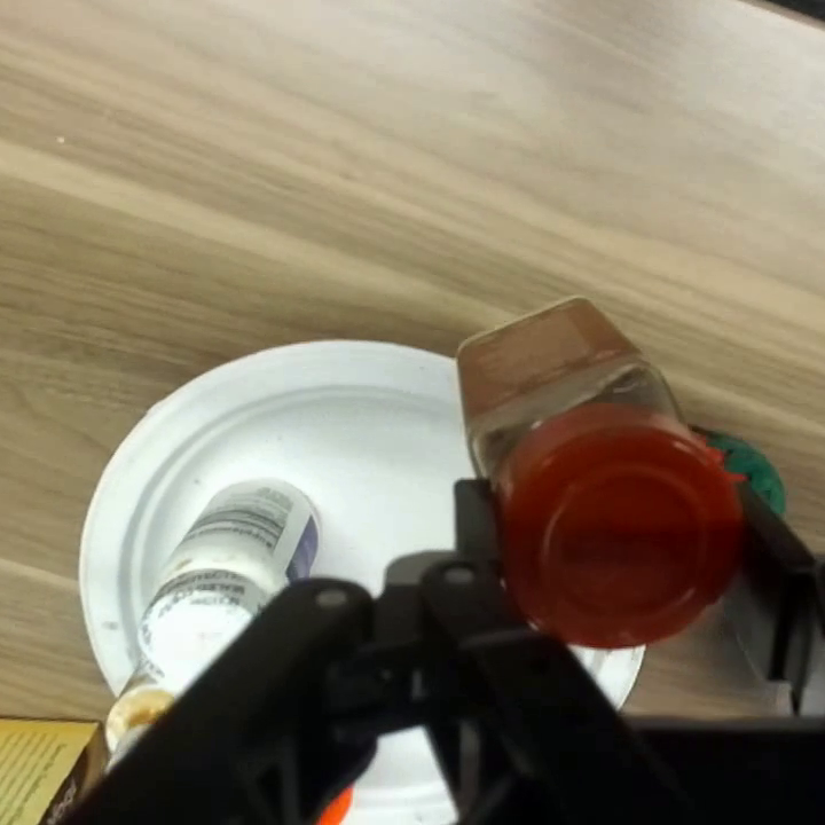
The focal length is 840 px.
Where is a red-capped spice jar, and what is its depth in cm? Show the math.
Location: (614, 485)
Endpoints: (497, 500), (706, 444)
Apparent size = sqrt((706 - 497)**2 + (500 - 444)**2) = 216 px
Actual size ~ 3.8 cm
Distance from the camera = focal length * actual size / apparent size = 840 * 3.8 / 216 = 14.8 cm
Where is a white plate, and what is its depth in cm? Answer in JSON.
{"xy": [329, 416], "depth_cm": 31.4}
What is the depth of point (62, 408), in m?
0.322
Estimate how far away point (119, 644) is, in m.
0.332
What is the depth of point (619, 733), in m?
0.085
